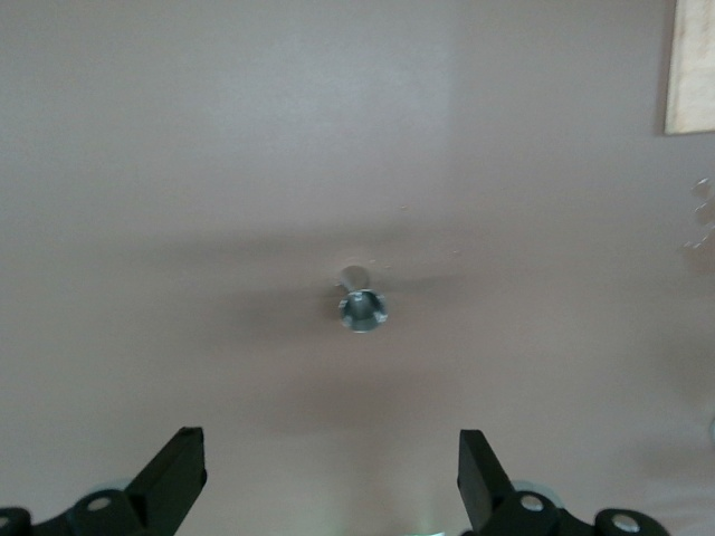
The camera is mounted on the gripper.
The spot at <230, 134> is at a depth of 50.1 centimetres.
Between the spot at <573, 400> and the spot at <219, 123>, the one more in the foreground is the spot at <219, 123>.
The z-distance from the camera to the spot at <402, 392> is 61.7 centimetres.
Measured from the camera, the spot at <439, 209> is 54.9 centimetres away.
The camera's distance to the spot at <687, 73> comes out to 51.5 centimetres.
